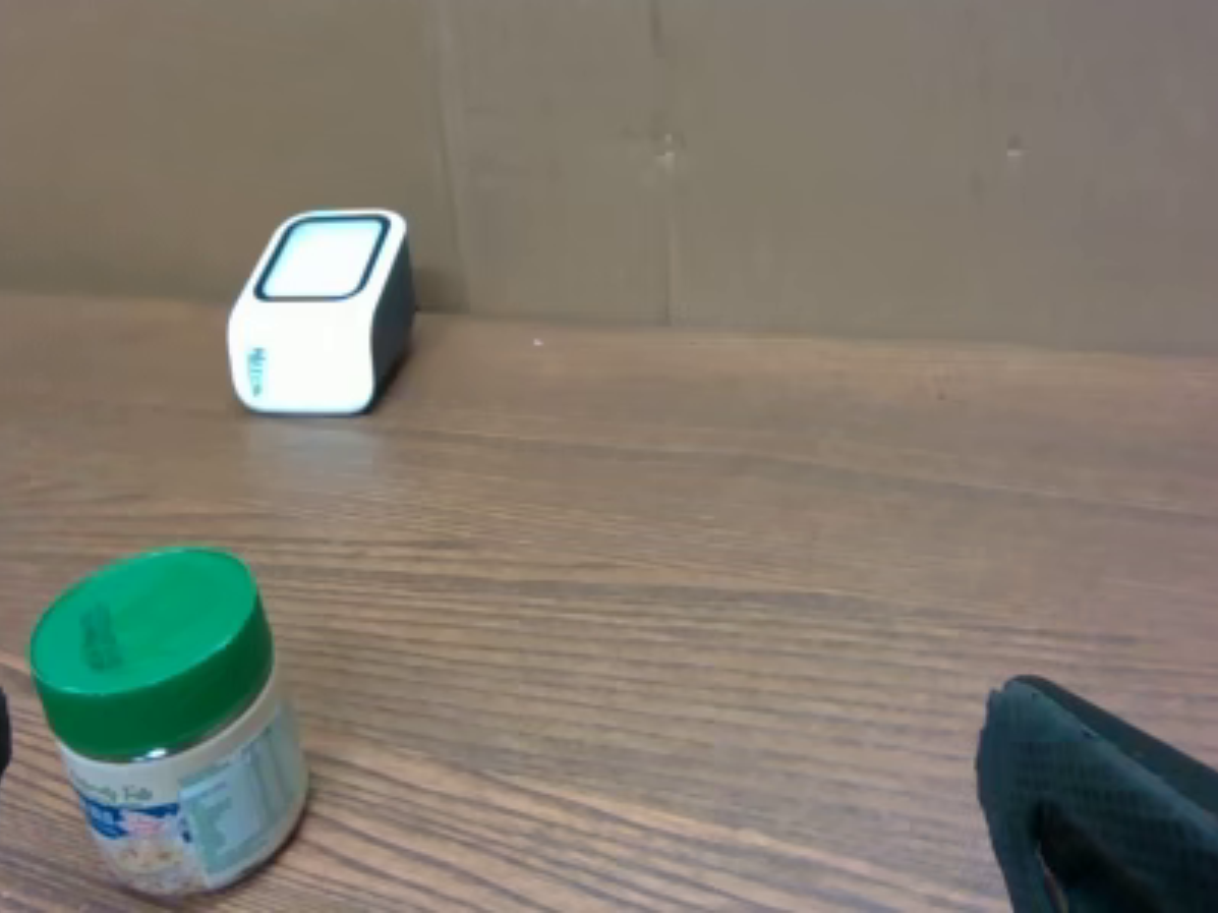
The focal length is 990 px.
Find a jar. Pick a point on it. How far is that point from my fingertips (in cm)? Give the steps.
Where the fingertips would meet: pixel (508, 722), depth ≈ 9.5 cm
Jar: pixel (157, 670), depth ≈ 26.3 cm
Forward = object depth - fingertip depth = 26.3 - 9.5 = 16.8 cm
Right of the fingertips ≈ -9.4 cm
Down from the fingertips ≈ 4.8 cm
Distance = √(forward² + right² + down²) = √(16.8² + (-9.4)² + 4.8²) = 19.8 cm
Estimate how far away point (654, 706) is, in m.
0.347
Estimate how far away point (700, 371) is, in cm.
58.4
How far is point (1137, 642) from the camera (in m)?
0.350
